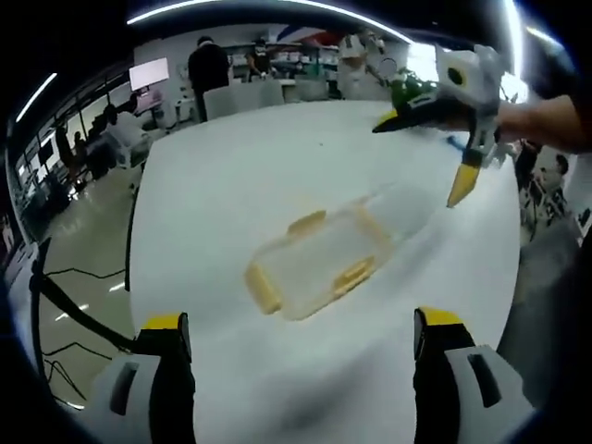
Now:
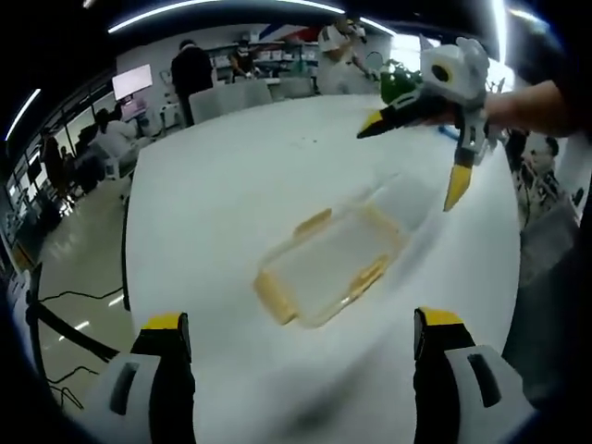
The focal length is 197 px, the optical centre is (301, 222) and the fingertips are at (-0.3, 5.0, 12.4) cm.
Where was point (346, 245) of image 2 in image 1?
[336, 246]
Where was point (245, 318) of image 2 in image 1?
[234, 307]
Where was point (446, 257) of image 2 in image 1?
[439, 265]
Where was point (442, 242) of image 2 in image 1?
[437, 250]
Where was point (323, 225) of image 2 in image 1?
[316, 226]
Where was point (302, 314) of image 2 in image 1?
[287, 306]
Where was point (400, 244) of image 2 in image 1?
[392, 249]
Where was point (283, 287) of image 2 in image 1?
[272, 281]
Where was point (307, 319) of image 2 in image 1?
[291, 312]
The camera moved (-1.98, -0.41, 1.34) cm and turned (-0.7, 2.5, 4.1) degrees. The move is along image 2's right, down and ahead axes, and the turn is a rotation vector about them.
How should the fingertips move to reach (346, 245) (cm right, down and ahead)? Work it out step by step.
Match in image 1: (336, 246)
Lens distortion: small
Without the rotation = (336, 246) rotated by (0.7, -2.5, -4.1) degrees = (329, 241)
Parallax in x = 329 - 346 = -17 px
Pixels from centre = 329 - 301 = 28 px
Depth = (focal length * move right - pixels from centre * move ahead) / parallax = (197 * (-1.98) - 28 * 1.34) / (-17) = (-390.06 - 37.52) / (-17) = -427.58 / (-17) = 25.2 cm
Right of the camera ≈ 5.8 cm
Down from the camera ≈ 3.1 cm
Offset = (right, down, depth) - fingertips = (5.8, 3.1, 25.2) - (-0.3, 5.0, 12.4) = (6.1, -1.9, 12.8) cm
Is that point where the fingertips would close? no
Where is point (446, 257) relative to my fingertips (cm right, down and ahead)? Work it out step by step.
Match in image 1: (439, 265)
Lens distortion: too large to triangulate
Depth ≈ 23.5 cm
Right of the camera ≈ 21.9 cm
Down from the camera ≈ 5.4 cm
Offset = (right, down, depth) - fingertips = (21.9, 5.4, 23.5) - (-0.3, 5.0, 12.4) = (22.2, 0.4, 11.1) cm
Is that point where the fingertips would close? no
